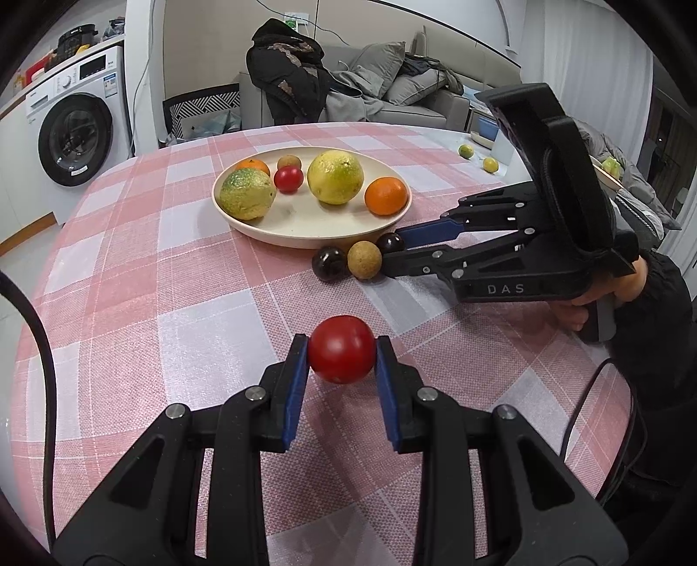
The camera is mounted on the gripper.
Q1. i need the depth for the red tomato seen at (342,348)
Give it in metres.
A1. 0.107 metres

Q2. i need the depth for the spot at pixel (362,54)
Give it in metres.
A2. 1.261 metres

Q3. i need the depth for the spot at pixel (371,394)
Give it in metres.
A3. 0.137 metres

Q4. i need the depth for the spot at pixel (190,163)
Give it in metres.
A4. 0.334 metres

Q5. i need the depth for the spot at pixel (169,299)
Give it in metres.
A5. 0.164 metres

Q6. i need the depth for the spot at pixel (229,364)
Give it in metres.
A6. 0.139 metres

